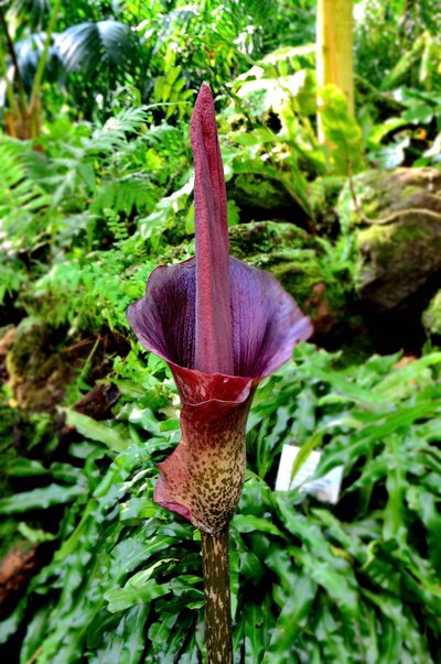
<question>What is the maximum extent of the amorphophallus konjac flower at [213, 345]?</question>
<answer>0.59 meters</answer>
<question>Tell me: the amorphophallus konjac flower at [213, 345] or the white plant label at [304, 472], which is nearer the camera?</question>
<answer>the amorphophallus konjac flower</answer>
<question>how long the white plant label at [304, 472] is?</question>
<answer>0.16 meters</answer>
